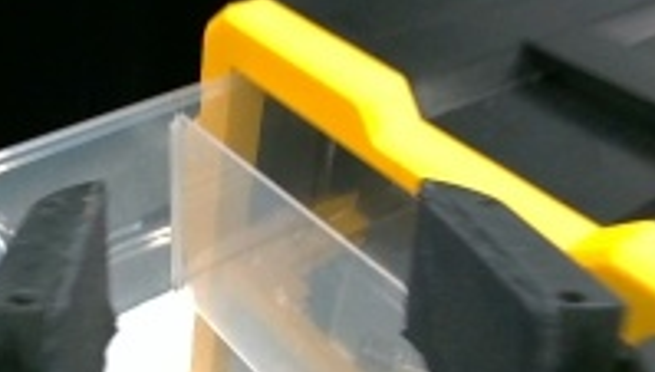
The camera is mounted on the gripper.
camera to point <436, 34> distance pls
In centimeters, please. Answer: 21.7
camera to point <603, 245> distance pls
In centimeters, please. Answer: 15.1
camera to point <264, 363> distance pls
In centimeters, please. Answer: 22.6
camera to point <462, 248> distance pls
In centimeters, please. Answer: 9.3
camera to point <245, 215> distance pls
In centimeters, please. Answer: 20.0
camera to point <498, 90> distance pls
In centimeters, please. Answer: 21.0
